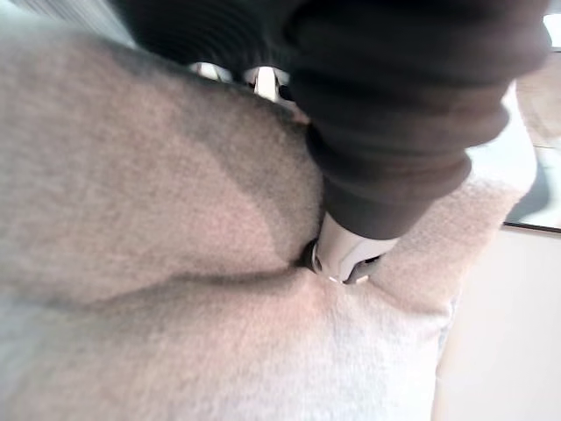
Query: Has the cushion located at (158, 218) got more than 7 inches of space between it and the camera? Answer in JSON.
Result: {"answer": false}
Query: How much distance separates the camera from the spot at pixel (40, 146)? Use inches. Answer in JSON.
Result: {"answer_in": 3.4}
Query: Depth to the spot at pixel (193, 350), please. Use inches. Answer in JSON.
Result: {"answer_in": 3.6}
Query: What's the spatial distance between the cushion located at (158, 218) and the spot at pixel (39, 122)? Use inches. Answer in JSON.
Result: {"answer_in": 1.8}
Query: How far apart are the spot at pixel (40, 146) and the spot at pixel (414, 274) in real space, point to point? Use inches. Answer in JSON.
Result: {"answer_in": 5.7}
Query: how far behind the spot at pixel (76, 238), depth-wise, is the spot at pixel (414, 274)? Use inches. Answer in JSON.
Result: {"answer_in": 0.9}
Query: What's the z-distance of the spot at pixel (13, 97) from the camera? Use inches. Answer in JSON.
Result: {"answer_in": 3.1}
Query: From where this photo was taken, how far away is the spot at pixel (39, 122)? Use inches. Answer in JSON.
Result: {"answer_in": 3.3}
